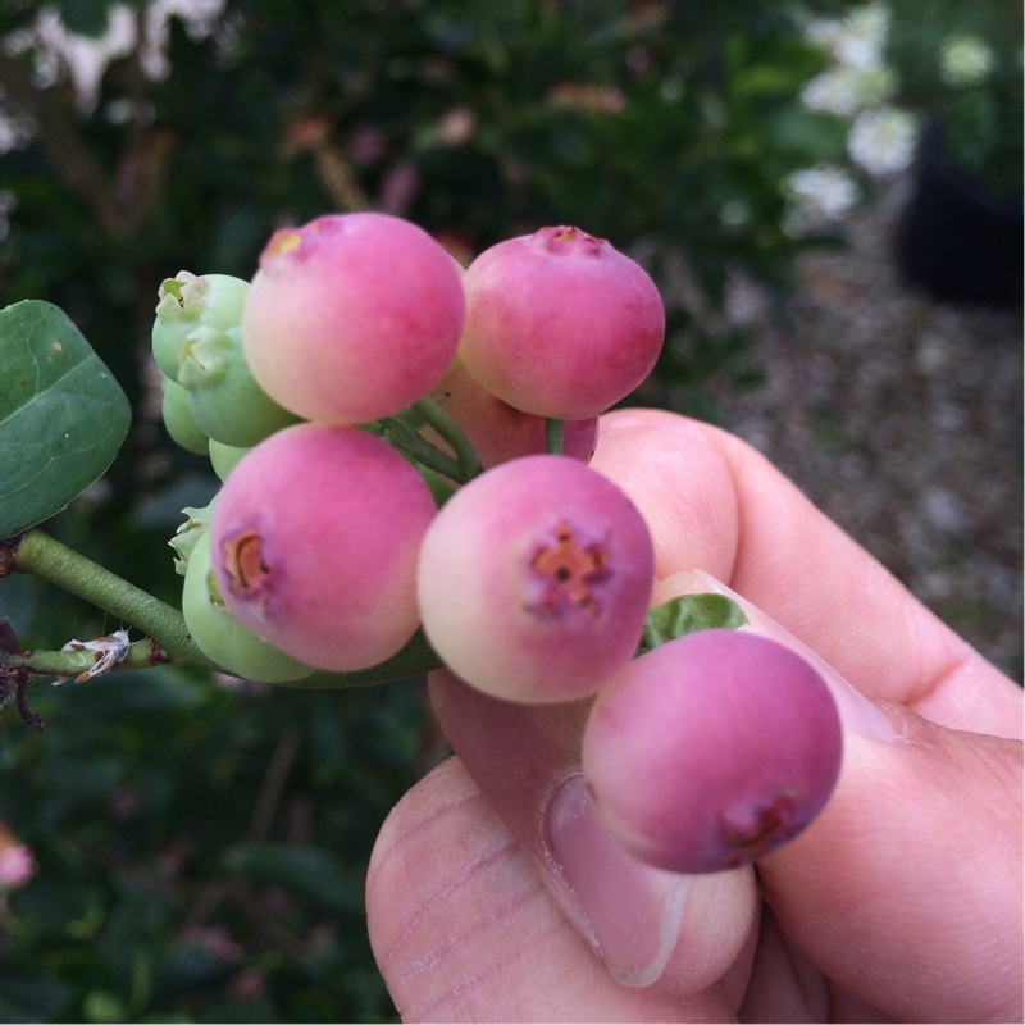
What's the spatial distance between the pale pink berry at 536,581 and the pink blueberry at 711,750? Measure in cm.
Best guess: 1.4 cm.
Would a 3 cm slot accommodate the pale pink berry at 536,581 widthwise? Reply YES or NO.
YES.
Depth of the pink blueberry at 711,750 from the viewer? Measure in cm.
It's about 9.1 cm away.
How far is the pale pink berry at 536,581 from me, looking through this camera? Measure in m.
That's 0.090 m.
